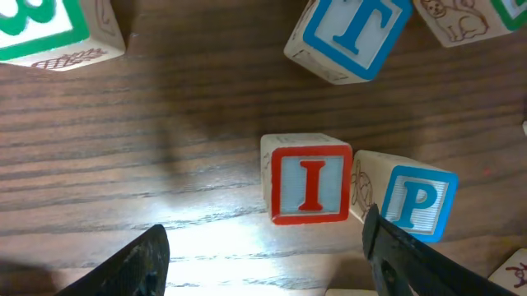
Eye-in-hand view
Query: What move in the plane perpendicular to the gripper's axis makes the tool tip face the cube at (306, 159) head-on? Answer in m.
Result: right by 0.016 m / up by 0.028 m
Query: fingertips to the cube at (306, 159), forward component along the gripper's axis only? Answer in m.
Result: 0.013 m
